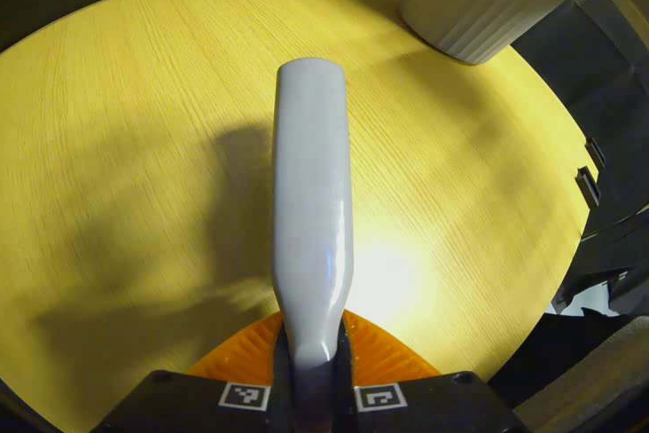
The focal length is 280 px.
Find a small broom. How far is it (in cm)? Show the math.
Position in the image: (312, 189)
Edges: (274, 278), (352, 278)
Size in the image = 352 − 274 = 78 px
Real size ≈ 3.1 cm
Depth = focal length × real size / size in the image = 280 × 3.1 / 78 = 11.1 cm
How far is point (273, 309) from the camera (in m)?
0.166
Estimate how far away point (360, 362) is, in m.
0.084
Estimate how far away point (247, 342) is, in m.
0.099
